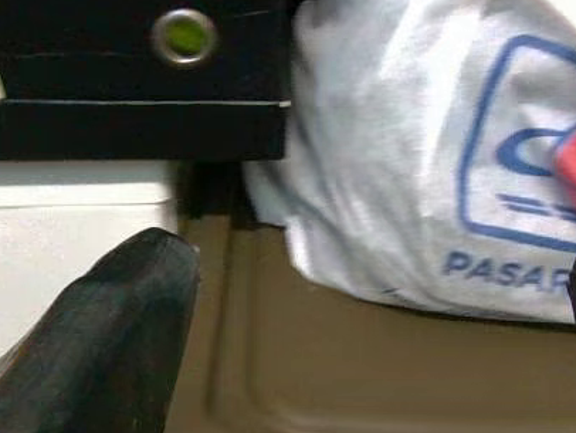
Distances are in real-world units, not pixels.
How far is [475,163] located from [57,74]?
198mm

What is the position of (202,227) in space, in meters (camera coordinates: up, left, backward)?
(-0.007, 0.052, -0.354)

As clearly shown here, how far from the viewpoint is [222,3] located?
256mm

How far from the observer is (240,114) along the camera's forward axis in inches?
11.16

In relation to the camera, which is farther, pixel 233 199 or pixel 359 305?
pixel 233 199

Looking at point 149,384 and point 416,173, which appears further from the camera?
point 416,173

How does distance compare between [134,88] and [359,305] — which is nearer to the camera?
[134,88]

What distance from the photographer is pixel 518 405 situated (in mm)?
269

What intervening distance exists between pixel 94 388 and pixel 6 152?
0.825 feet

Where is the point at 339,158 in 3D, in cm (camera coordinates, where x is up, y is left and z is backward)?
(3.0, -2.7, -30.2)

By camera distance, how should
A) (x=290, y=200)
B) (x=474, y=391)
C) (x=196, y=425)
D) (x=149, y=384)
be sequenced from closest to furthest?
(x=149, y=384), (x=196, y=425), (x=474, y=391), (x=290, y=200)

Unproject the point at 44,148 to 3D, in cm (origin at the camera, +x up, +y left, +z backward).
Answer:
(3.2, 11.4, -28.3)

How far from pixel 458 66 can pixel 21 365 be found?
10.03 inches

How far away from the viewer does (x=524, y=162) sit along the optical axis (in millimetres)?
278

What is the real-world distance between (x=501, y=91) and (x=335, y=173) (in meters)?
0.09

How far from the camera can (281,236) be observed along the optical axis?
0.37 meters

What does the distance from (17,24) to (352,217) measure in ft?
0.57

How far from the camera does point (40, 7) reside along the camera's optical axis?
24.8 centimetres

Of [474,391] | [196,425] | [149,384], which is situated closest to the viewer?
[149,384]

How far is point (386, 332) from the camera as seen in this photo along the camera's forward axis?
0.995ft

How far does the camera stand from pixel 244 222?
38.4 centimetres

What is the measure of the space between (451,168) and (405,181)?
2.4cm

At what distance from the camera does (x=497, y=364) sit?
0.29 metres
